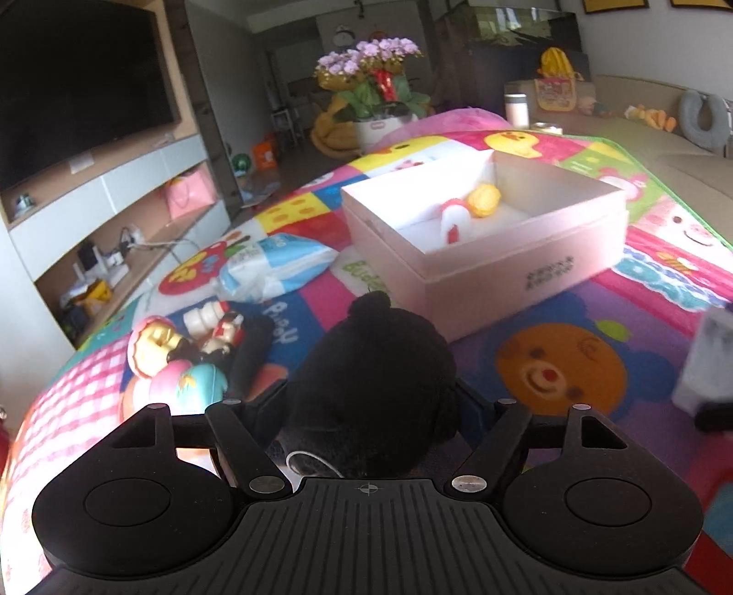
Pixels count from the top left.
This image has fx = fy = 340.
Query: What distance is the black plush toy at column 371, row 366 from the camera at? (in cm) Answer in a sentence.
Result: From the look of it, the black plush toy at column 371, row 366 is 12.8 cm from the camera.
Query: Looking at this photo, what's the depth of the pink box at column 541, row 256? (in cm) Answer in a sentence.
Result: The estimated depth of the pink box at column 541, row 256 from the camera is 20.7 cm.
Query: which one is more distant the spot at pixel column 144, row 257 or the spot at pixel column 351, row 109
Answer in a sentence.
Result: Of the two, the spot at pixel column 144, row 257 and the spot at pixel column 351, row 109, the farther is the spot at pixel column 144, row 257.
Query: In three-dimensional space, how far apart are the pink box at column 541, row 256 and the black plush toy at column 371, row 366? (in cm) Answer in a sentence.
Result: The 3D distance between the pink box at column 541, row 256 and the black plush toy at column 371, row 366 comes to 15.0 cm.
Query: How far off is the spot at pixel column 267, row 204 from whoever took this picture? (in cm) Answer in a sentence.
Result: From the lens, the spot at pixel column 267, row 204 is about 247.9 cm away.
Query: Give me the range from the camera to the spot at pixel column 533, row 246. (in cm) Answer in a sentence.
Result: The depth of the spot at pixel column 533, row 246 is 20.2 cm.
Query: Can you tell how far the spot at pixel column 429, row 473 is from the camera? (in cm) Answer in a sentence.
Result: In this image, the depth of the spot at pixel column 429, row 473 is roughly 14.9 cm.
Query: Between the spot at pixel column 267, row 204 and the spot at pixel column 585, row 152, how far is it? (in cm) Answer in a sentence.
Result: The straight-line distance between the spot at pixel column 585, row 152 and the spot at pixel column 267, row 204 is 234.5 cm.
